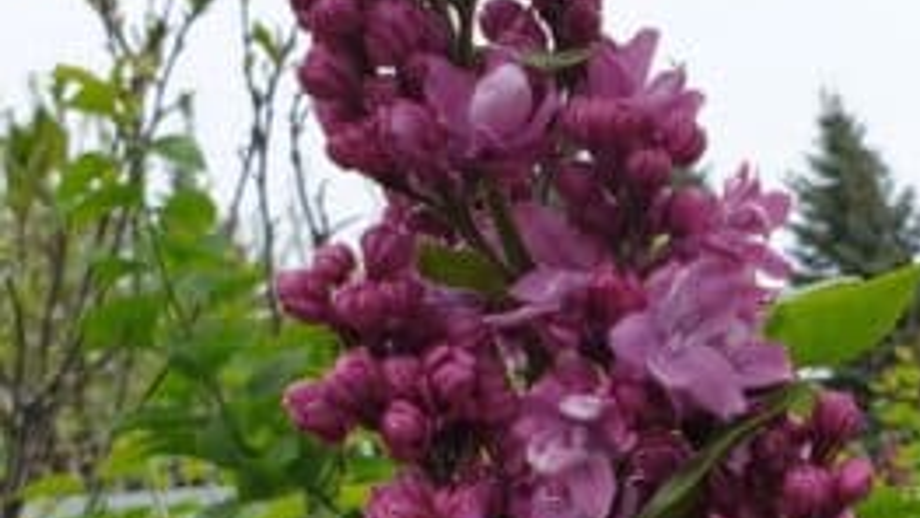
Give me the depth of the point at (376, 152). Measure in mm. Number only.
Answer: 452
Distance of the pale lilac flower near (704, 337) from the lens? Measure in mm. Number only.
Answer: 437
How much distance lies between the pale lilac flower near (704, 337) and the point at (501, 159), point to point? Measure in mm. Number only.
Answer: 47
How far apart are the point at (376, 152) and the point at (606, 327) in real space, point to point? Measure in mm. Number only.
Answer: 53
